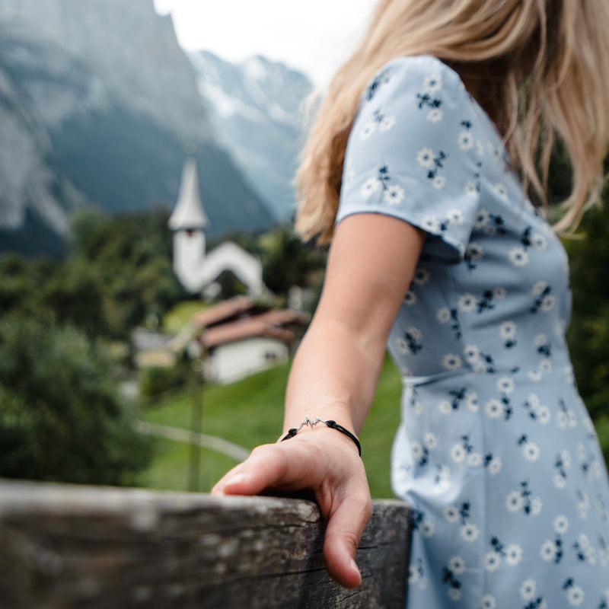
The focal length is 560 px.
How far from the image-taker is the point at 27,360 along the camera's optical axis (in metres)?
11.3

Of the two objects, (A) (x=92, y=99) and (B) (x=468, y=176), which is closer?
(B) (x=468, y=176)

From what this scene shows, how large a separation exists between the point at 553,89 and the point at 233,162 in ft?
229

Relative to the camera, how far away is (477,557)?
1.77ft

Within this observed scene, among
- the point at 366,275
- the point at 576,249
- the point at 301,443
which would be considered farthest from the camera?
the point at 576,249

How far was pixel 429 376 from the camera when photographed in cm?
59

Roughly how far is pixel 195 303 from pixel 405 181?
1541 inches

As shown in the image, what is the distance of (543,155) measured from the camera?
0.71 meters

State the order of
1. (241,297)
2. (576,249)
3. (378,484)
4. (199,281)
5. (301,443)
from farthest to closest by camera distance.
1. (199,281)
2. (241,297)
3. (378,484)
4. (576,249)
5. (301,443)

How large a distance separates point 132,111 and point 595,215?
65619 mm

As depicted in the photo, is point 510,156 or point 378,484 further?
point 378,484

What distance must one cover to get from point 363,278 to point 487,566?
31 cm

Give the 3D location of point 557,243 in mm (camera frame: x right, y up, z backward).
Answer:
(272, 65, -604)

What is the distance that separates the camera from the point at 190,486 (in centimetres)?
1399

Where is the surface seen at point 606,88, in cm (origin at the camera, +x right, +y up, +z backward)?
(39, 28, -73)

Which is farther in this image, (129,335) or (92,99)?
(92,99)

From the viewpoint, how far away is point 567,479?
58 centimetres

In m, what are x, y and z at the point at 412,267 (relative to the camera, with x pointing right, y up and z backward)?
(0.09, 0.03, -0.49)

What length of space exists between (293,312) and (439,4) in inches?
1031

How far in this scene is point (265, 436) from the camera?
15.3 meters

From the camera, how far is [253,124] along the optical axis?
217 ft

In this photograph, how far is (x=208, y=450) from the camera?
53.4ft

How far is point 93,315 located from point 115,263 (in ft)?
36.7
